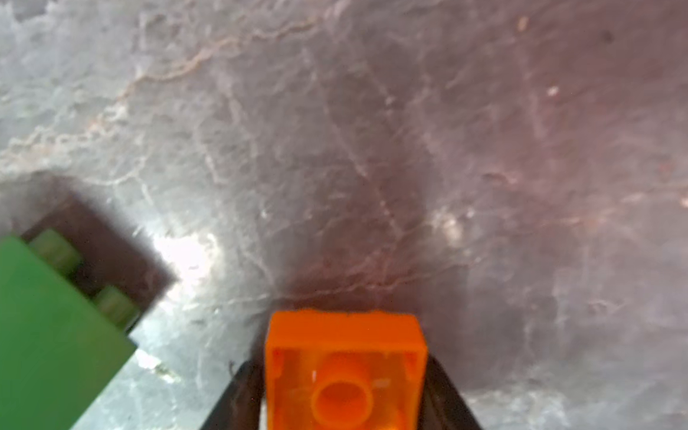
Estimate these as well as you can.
Prompt: Work out how far pixel (x=6, y=232) is from the camera's viewpoint. I need it in centimeters. Roughly is fine. Return JSON.
Response: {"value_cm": 8}

Prompt: How far away does pixel (x=544, y=404) sit from the point where this was shot? I need it in centimeters. Roughly is fine. Return JSON.
Response: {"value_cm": 11}

Prompt: What distance is pixel (x=199, y=360) from the camera at? I need it in centimeters. Roughly is fine. Return JSON.
Response: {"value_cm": 10}

Prompt: How far away from the viewer does pixel (x=324, y=160) sit? I need it in centimeters. Roughly is fine. Return JSON.
Response: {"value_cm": 8}

Prompt: What's the length of the vector from pixel (x=324, y=160) to pixel (x=285, y=423)? I need it in centimeters. Roughly is fine. Return JSON.
Response: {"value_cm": 5}

